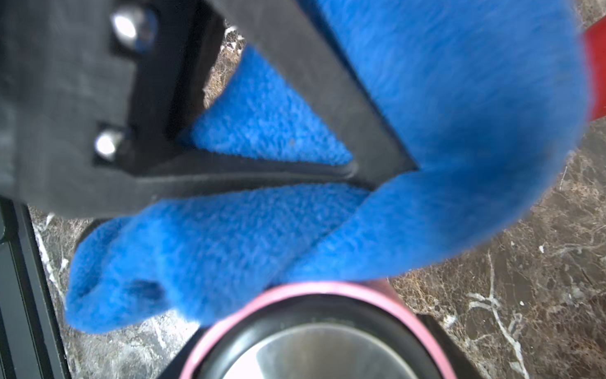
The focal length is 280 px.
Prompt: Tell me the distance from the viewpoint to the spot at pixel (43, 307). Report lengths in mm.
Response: ~282 mm

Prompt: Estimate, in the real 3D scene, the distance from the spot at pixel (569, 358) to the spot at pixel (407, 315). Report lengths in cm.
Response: ~34.0 cm

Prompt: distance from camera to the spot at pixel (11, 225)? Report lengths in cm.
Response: ~28.6 cm

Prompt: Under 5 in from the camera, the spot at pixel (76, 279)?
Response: yep

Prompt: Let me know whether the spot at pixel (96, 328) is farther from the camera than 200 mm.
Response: nope

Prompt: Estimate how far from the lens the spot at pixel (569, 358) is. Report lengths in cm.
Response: ~26.7 cm

